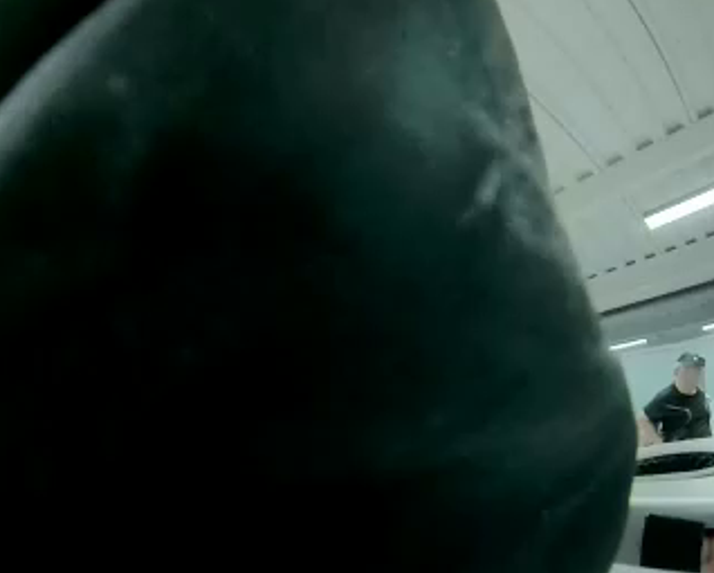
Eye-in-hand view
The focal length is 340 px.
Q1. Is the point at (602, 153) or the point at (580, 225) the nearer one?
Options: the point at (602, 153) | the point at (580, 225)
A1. the point at (602, 153)

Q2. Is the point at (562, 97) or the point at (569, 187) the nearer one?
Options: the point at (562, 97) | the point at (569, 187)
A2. the point at (562, 97)

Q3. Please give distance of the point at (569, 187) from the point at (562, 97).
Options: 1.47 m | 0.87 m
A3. 0.87 m

